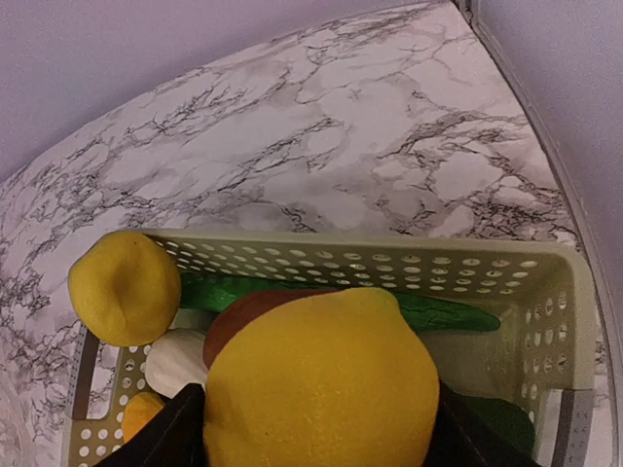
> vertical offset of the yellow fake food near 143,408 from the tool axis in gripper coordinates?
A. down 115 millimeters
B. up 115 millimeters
A. down 115 millimeters
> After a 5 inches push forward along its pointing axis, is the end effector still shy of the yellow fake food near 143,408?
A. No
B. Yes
A. No
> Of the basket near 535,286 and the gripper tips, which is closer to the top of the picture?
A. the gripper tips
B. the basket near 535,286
B. the basket near 535,286
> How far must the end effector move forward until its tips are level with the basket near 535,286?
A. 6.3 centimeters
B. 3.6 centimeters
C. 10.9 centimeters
A. 6.3 centimeters
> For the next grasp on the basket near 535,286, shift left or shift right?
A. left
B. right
B. right
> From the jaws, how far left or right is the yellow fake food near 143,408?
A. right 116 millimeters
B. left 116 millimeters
B. left 116 millimeters
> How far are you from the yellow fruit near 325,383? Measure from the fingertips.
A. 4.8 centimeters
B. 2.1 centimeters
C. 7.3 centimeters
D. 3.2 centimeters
D. 3.2 centimeters
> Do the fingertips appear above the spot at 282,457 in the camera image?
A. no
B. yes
B. yes
